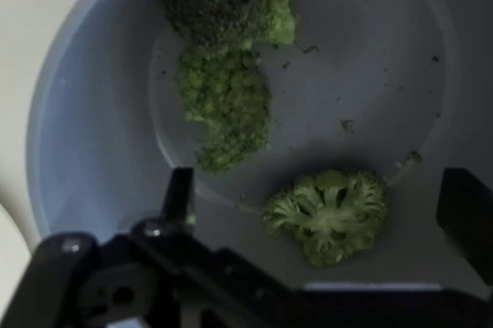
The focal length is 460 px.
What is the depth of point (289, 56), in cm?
23.8
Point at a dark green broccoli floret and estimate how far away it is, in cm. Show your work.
Pixel: (327, 211)
Edge pixels: (270, 233), (387, 202)
Apparent size = √((387 − 270)² + (233 − 202)²) = 121 px
True size ≈ 6.6 cm
Depth = focal length × true size / apparent size = 460 × 6.6 / 121 = 25.1 cm
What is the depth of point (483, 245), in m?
0.132
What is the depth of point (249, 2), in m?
0.172
